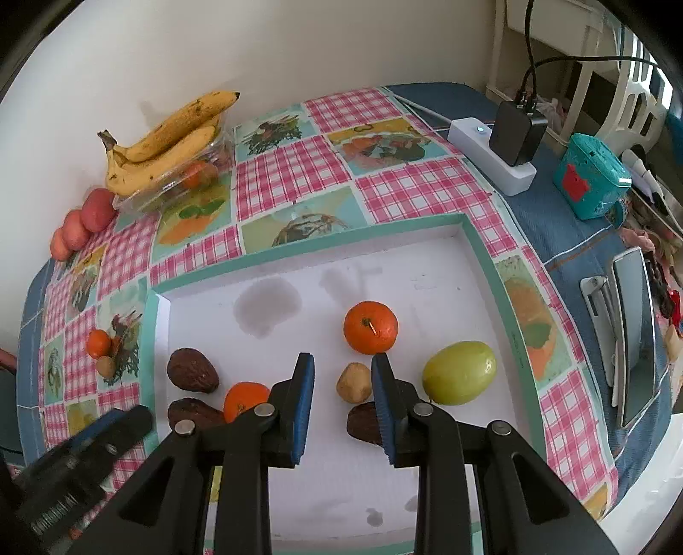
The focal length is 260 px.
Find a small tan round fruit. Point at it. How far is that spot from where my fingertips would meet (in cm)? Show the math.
Where the fingertips would meet: pixel (342, 365), depth ≈ 12.9 cm
Small tan round fruit: pixel (354, 386), depth ≈ 15.8 cm
Forward = object depth - fingertip depth = 15.8 - 12.9 = 2.9 cm
Right of the fingertips ≈ 0.8 cm
Down from the fingertips ≈ 2.2 cm
Straight-line distance = sqrt(forward^2 + right^2 + down^2) = sqrt(2.9^2 + 0.8^2 + 2.2^2) = 3.7 cm
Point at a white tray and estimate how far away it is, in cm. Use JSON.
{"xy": [430, 268], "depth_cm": 20.6}
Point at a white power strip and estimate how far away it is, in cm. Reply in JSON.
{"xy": [468, 133], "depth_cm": 24.0}
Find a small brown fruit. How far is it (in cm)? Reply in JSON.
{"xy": [191, 370], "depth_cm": 17.0}
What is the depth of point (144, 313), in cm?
19.2
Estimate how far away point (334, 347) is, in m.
0.191
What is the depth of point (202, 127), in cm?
25.6
